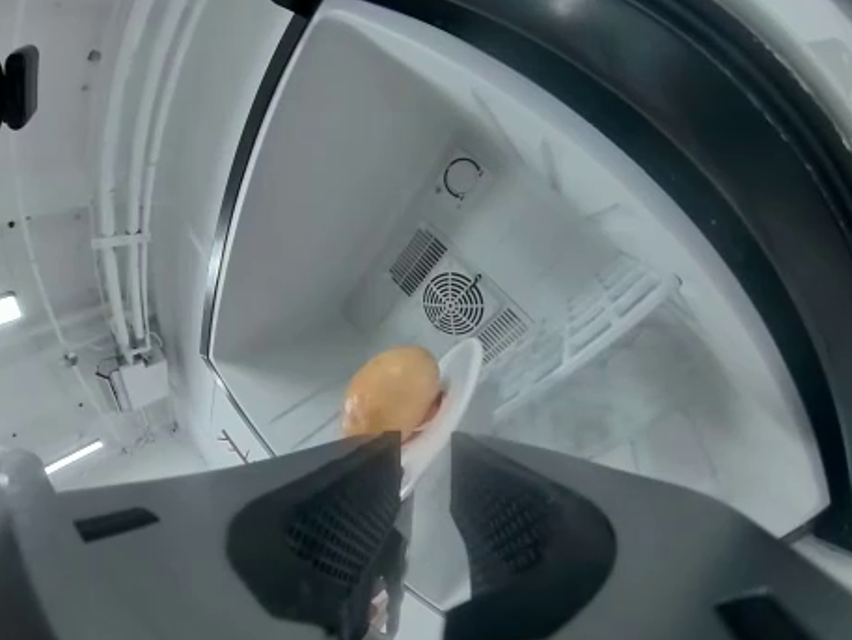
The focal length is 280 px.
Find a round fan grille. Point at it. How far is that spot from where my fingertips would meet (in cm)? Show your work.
Where the fingertips would meet: pixel (408, 426), depth ≈ 10.7 cm
Round fan grille: pixel (453, 303), depth ≈ 35.3 cm
Ahead = object depth - fingertip depth = 35.3 - 10.7 = 24.6 cm
Right of the fingertips ≈ 4.3 cm
Down from the fingertips ≈ -4.1 cm
Distance = √(ahead² + right² + down²) = √(24.6² + 4.3² + (-4.1)²) = 25.3 cm
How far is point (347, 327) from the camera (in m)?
0.450
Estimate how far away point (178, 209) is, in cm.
158.5
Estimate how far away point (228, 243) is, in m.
0.204
